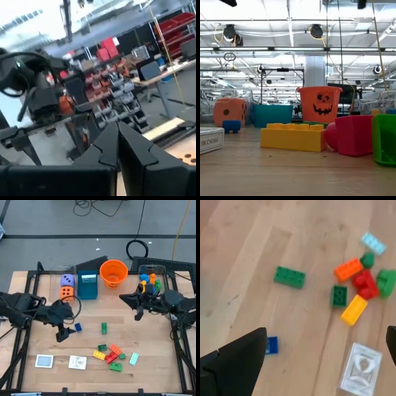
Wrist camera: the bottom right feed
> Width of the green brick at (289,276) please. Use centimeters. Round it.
3 cm
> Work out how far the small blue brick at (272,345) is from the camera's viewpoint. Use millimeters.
334 mm
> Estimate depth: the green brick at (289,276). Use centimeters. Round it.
38 cm
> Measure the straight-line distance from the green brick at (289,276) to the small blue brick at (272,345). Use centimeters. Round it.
15 cm
